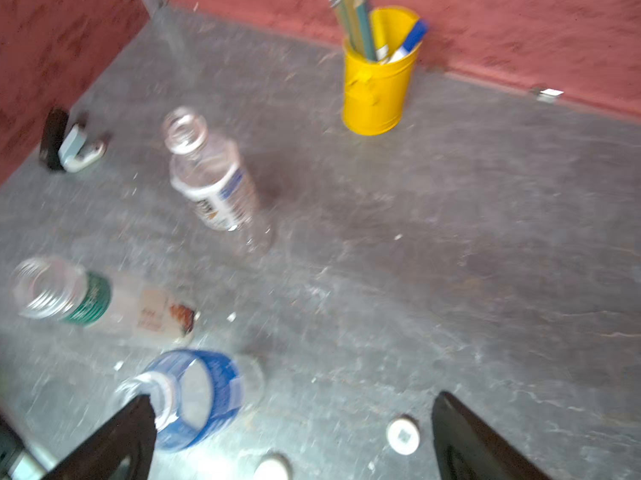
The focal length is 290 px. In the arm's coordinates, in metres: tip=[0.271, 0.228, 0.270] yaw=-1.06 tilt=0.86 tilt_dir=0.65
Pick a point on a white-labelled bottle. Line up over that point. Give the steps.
White-labelled bottle: pixel (70, 294)
Spot straight below the gripper: (323, 385)
Error right in the image ≈ -0.176 m
Error up in the image ≈ 0.058 m
Image right, in the arm's axes = (cos(yaw), sin(yaw)) = (cos(-1.06), sin(-1.06)) = (0.489, -0.872)
Image up, in the arm's axes = (-sin(yaw), cos(yaw)) = (0.872, 0.489)
Move = error right × image right + error up × image up = -0.176 × (0.489, -0.872) + 0.058 × (0.872, 0.489) = (-0.035, 0.182) m
New position = tip + move = (0.271, 0.228) + (-0.035, 0.182) = (0.236, 0.410) m
Distance to move = √((-0.035)² + 0.182²) = 0.185 m
Lined up before the move (within 0.02 m)? 0.185 ≥ 0.02, so no
